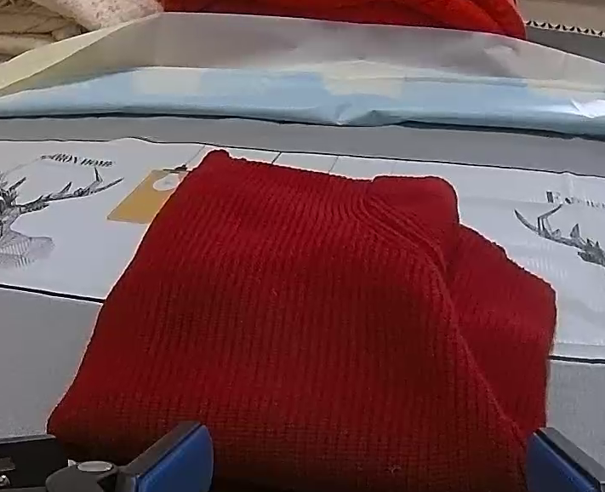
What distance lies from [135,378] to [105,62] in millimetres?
778

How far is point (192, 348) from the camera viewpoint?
33.8cm

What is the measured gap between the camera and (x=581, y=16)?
128.3 centimetres

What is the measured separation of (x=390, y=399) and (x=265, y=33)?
2.578ft

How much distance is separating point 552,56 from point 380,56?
26.6cm

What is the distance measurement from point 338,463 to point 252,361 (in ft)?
0.241

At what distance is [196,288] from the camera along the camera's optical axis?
369mm

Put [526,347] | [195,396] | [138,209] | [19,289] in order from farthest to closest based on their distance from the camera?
[138,209] > [19,289] > [526,347] > [195,396]

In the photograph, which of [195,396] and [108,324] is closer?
[195,396]

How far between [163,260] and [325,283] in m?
0.107

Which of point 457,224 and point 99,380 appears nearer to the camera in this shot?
point 99,380

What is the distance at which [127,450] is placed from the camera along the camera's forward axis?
30.9cm

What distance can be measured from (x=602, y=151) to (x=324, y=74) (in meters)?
0.424

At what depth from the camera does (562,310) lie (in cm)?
46.5

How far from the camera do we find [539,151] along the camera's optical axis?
73.1 centimetres

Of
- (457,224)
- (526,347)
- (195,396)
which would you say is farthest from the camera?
(457,224)

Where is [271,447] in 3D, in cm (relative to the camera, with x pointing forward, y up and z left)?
(29.0, -9.4, 1.6)

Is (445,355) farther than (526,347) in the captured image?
No

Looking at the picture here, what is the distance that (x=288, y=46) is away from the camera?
968 mm

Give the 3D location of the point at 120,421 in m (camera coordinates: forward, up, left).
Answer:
(0.310, -0.088, 0.095)

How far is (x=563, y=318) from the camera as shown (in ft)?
1.489

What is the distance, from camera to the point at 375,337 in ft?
1.067

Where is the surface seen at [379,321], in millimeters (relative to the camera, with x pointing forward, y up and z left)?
(332, -39, -40)
